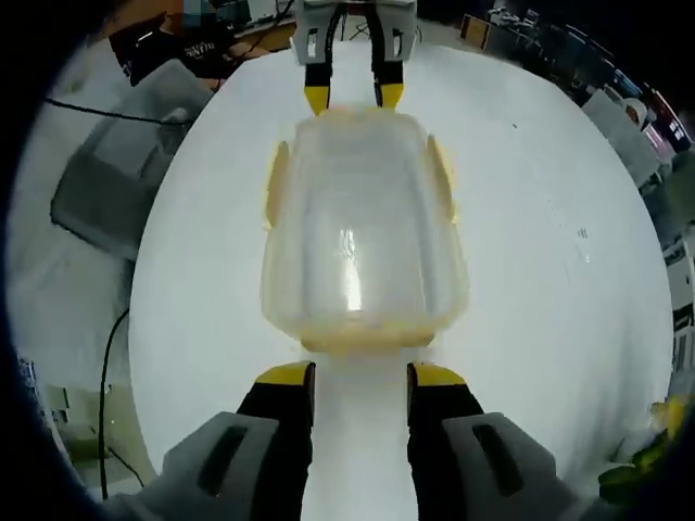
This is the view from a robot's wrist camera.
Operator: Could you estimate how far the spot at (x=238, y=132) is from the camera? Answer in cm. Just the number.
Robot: 27.5
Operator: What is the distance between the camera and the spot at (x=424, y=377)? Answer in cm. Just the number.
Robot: 9.1
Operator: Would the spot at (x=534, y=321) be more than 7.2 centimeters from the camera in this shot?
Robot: Yes.
